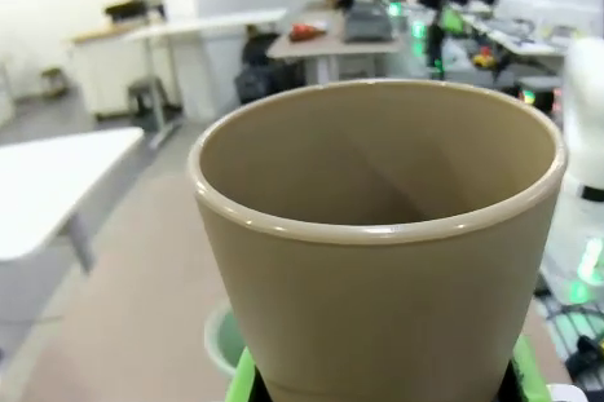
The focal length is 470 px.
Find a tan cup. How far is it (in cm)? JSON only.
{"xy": [377, 211], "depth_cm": 14.0}
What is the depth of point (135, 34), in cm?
295.7
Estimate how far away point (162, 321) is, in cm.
53.0
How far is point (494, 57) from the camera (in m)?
2.048
